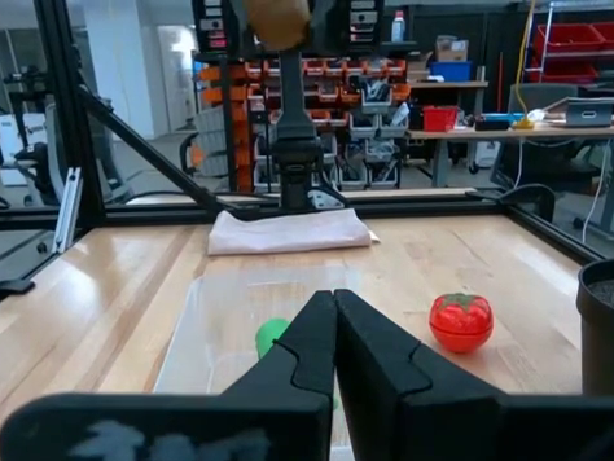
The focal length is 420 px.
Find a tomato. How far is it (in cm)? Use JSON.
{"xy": [460, 311], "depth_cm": 36.3}
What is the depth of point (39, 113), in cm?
356.0
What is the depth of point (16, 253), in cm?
267.4
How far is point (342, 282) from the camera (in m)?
0.506
